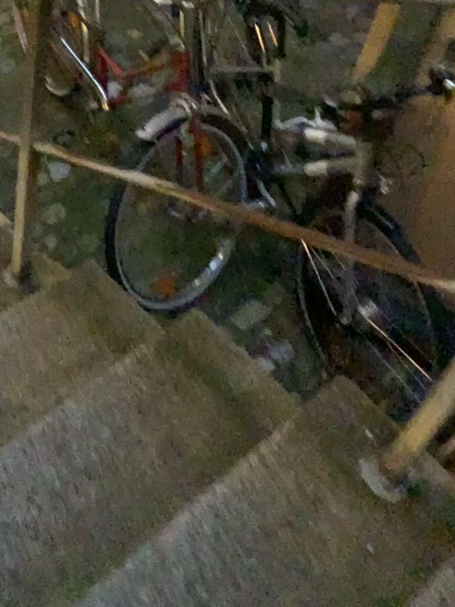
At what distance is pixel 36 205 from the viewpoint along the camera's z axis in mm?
3145

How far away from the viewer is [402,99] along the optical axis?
8.33 ft

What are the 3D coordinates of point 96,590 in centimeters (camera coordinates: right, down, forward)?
(-19, 40, 142)

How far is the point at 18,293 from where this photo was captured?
2.23m

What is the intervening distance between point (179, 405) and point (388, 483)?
0.40 metres

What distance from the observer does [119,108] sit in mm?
3632

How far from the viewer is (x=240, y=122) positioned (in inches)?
131

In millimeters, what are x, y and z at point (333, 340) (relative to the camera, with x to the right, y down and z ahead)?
(312, 106, 2970)

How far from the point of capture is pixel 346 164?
3.11 metres

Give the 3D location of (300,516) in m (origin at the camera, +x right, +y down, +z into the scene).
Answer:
(0.11, 0.32, 1.54)

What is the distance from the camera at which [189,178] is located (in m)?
3.11

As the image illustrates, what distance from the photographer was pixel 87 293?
2.17 meters

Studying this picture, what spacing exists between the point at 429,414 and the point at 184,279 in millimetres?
1797

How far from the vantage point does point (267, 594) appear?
145cm
